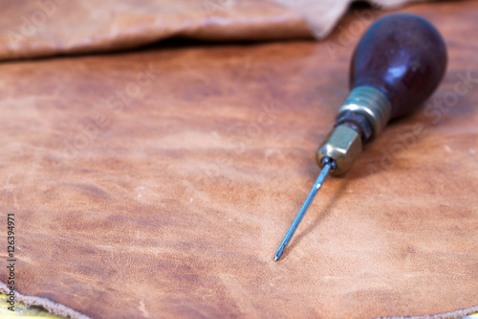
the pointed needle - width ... 2 millimeters.
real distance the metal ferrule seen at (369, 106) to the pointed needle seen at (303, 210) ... 47 millimeters.
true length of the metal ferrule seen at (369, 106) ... 16 millimeters.
